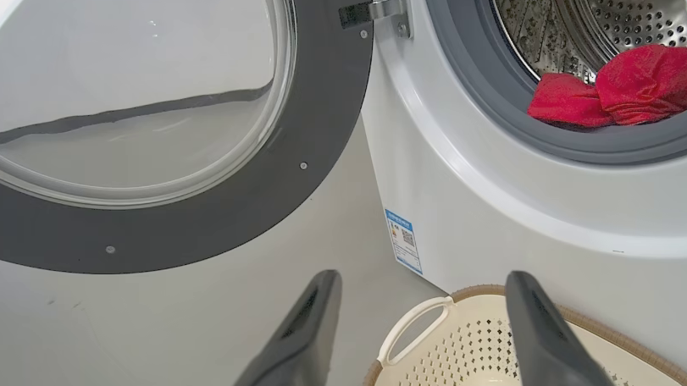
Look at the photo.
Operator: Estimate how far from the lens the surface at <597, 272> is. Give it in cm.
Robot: 34.7
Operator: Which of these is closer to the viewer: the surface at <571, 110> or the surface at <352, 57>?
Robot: surface at <571, 110>
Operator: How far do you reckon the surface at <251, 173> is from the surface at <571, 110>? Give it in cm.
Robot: 31.2
